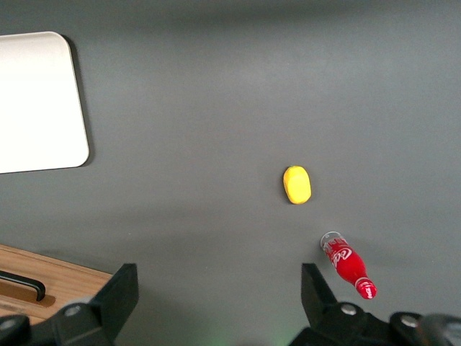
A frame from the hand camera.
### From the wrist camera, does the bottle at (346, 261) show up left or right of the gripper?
right

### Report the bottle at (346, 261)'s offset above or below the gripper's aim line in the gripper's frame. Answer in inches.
5.9 in down

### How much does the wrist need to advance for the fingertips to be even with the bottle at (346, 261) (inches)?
13.0 in

